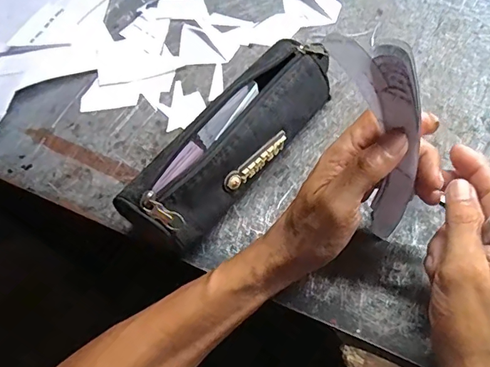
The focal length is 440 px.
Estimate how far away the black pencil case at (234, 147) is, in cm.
38.1
